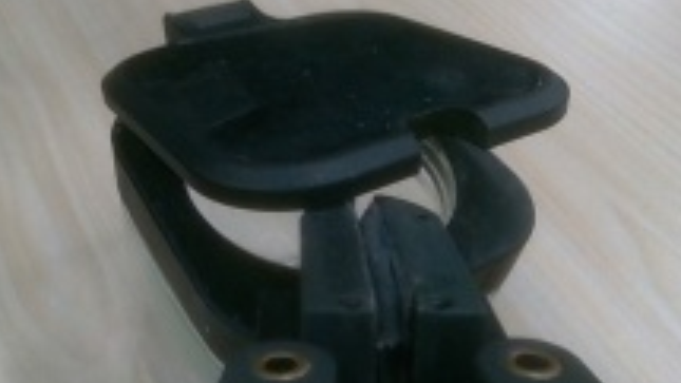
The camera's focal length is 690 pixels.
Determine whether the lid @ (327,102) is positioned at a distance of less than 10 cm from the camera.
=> no
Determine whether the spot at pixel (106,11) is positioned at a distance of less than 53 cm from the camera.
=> yes
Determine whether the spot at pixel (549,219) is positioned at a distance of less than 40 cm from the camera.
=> yes
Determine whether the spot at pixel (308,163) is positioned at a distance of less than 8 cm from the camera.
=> no
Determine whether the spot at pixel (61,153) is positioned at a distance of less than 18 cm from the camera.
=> no
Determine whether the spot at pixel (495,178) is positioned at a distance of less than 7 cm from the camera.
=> no
